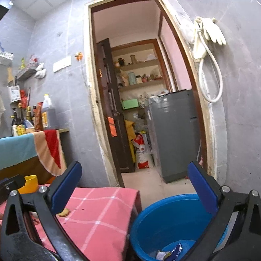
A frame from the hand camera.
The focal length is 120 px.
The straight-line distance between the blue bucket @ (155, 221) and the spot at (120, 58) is two hundred twenty-seven centimetres.
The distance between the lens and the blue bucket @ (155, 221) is thirty-three centimetres.
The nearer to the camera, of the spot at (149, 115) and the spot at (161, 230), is the spot at (161, 230).
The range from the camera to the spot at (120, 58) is one hundred ninety-three centimetres.
